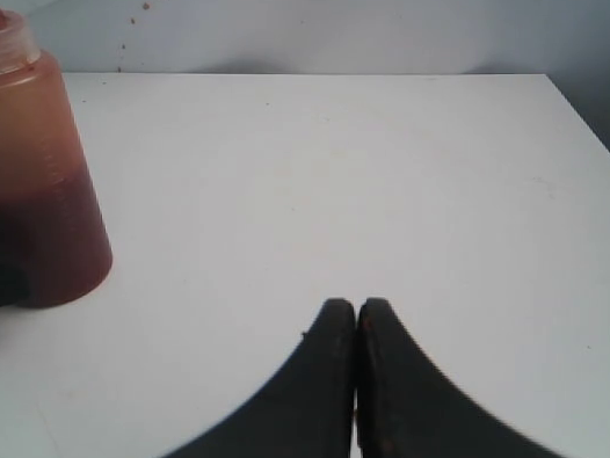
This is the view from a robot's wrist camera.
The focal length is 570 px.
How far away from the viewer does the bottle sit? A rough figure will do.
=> The distance from the camera to the bottle is 34 centimetres.
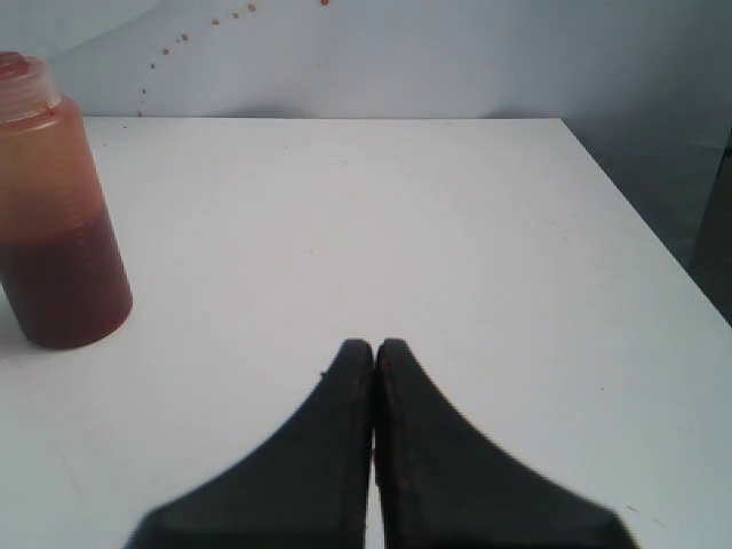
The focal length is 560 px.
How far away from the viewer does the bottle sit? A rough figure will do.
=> The distance from the camera to the bottle is 34 centimetres.
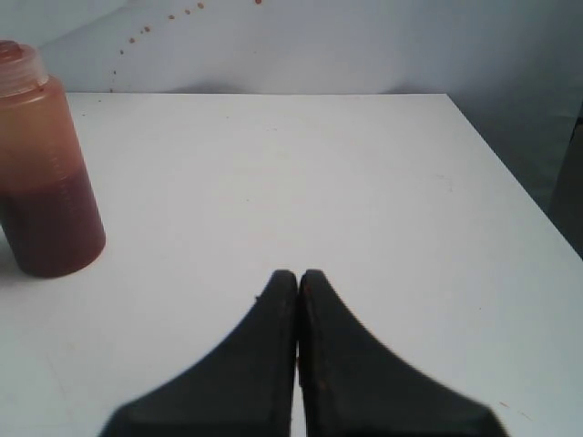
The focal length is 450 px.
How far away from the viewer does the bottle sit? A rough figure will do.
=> The distance from the camera to the bottle is 34 centimetres.
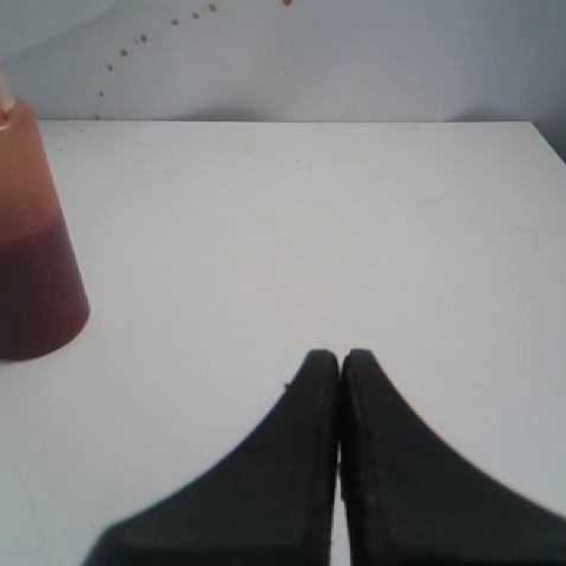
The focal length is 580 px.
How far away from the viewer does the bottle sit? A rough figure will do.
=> The distance from the camera to the bottle is 34 centimetres.
